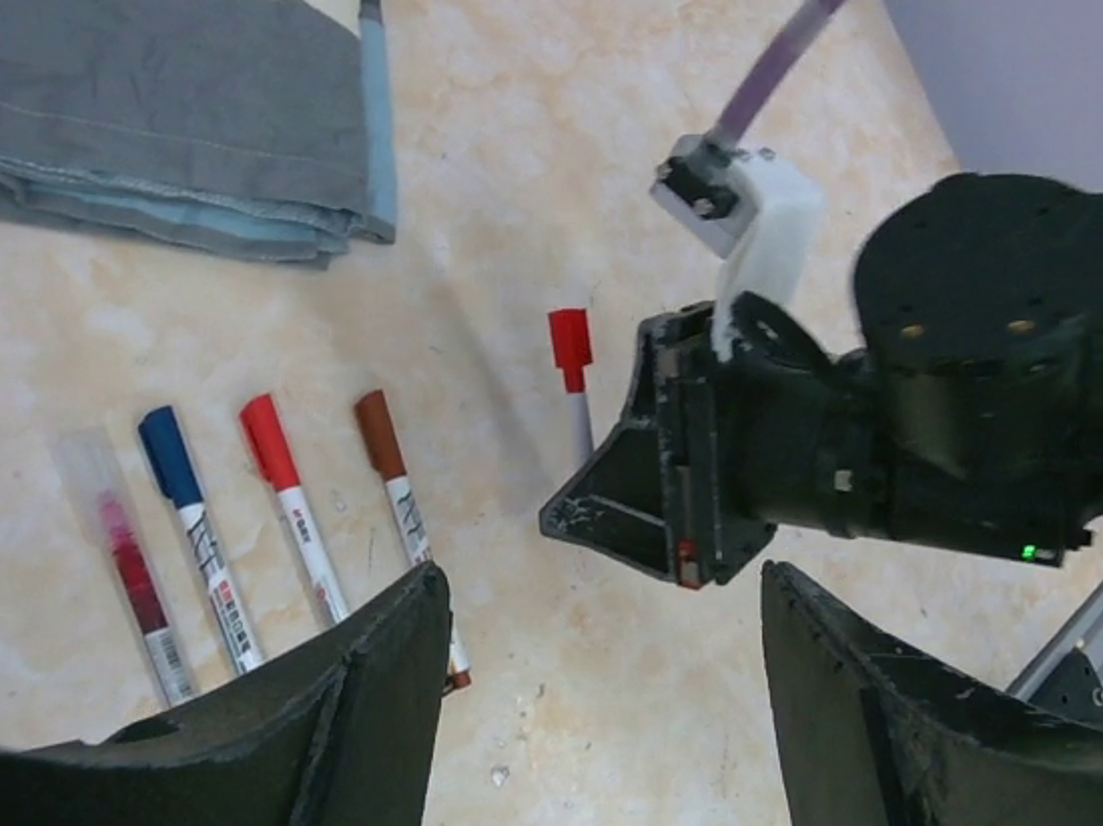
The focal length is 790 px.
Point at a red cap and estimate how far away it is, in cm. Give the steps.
Location: (261, 422)
Endpoints: (253, 400), (282, 487)
Size in the image = √((282 − 253)² + (487 − 400)²) = 92 px
Actual size ≈ 3.9 cm
Depth = focal length × actual size ÷ size in the image = 790 × 3.9 ÷ 92 = 33.5 cm
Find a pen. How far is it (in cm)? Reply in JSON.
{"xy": [159, 430], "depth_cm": 31.1}
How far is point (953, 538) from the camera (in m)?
0.238
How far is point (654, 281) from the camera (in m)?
0.469
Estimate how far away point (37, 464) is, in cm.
29.6
